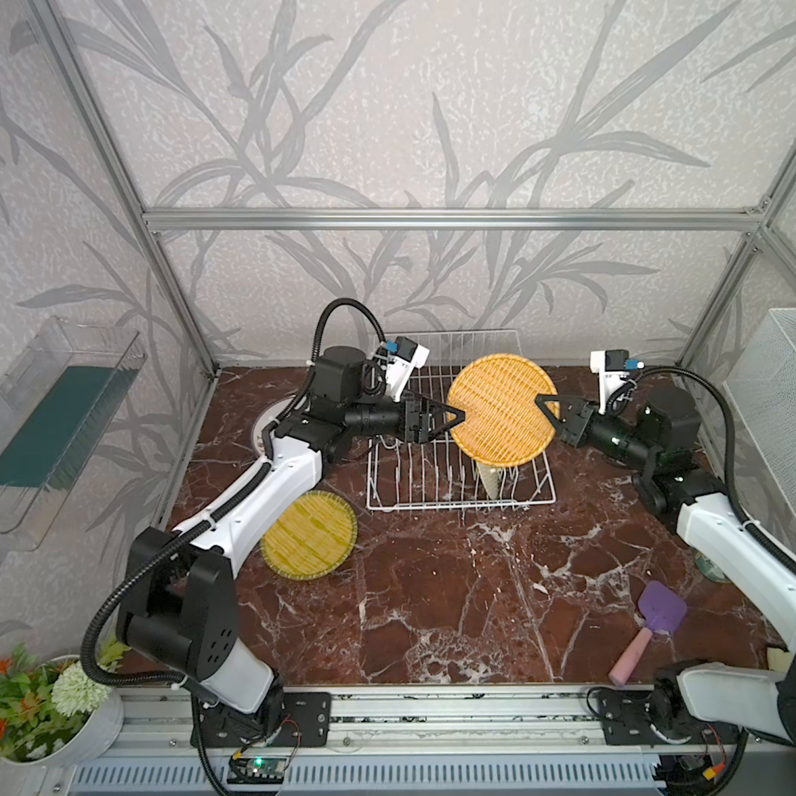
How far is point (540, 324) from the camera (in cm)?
119.7
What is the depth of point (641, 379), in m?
0.687
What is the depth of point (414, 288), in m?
1.119
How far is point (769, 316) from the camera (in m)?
0.803
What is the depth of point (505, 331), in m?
1.217
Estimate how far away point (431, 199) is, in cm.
96.1
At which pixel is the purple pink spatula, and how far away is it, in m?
(660, 608), 0.856 m
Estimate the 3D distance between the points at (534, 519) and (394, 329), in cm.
54.9
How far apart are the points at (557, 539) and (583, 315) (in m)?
0.539
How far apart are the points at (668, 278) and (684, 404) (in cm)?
61.0
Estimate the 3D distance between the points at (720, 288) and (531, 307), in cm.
40.5
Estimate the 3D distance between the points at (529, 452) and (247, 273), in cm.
71.9
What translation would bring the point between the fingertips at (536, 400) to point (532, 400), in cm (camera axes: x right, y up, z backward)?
-0.4, -0.1, -0.5
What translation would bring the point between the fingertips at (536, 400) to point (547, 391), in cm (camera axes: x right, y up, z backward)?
1.5, 1.3, 0.7
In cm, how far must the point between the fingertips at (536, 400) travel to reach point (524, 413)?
2.8
